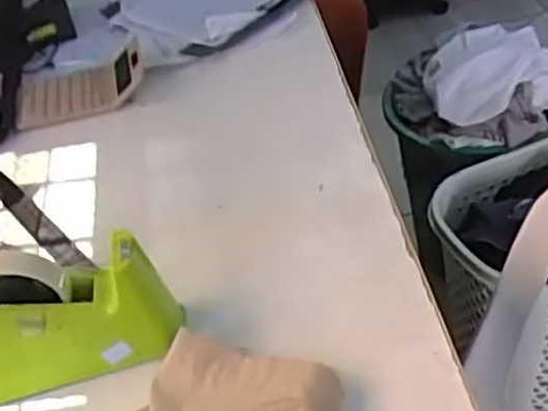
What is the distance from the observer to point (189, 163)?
0.872 metres

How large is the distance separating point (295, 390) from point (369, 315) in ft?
0.384

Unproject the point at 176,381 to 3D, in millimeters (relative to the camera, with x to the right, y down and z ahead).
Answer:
(-78, 142, 624)

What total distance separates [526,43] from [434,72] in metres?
0.163

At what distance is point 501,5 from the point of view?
8.084 feet

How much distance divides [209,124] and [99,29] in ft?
0.971

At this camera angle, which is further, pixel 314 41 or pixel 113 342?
pixel 314 41

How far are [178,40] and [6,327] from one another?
0.561m

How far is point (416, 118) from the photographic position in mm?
1326

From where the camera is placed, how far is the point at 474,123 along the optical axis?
1.260m

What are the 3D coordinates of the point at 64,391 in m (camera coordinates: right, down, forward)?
(-0.173, 0.156, 0.653)

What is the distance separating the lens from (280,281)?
2.351 feet

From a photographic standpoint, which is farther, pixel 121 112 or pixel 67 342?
pixel 121 112

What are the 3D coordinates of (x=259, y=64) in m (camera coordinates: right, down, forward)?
(-0.017, -0.181, 1.004)

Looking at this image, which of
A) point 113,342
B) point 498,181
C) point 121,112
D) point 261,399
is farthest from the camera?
point 498,181

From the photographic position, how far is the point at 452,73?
4.291 feet

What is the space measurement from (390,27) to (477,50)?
0.975 metres

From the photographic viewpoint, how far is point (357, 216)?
0.761 metres

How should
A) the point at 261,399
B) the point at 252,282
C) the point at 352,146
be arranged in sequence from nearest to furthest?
the point at 261,399, the point at 252,282, the point at 352,146

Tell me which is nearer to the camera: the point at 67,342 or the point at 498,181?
the point at 67,342

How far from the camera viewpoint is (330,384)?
0.586m

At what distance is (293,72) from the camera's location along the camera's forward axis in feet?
3.213

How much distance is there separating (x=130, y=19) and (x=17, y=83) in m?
0.184
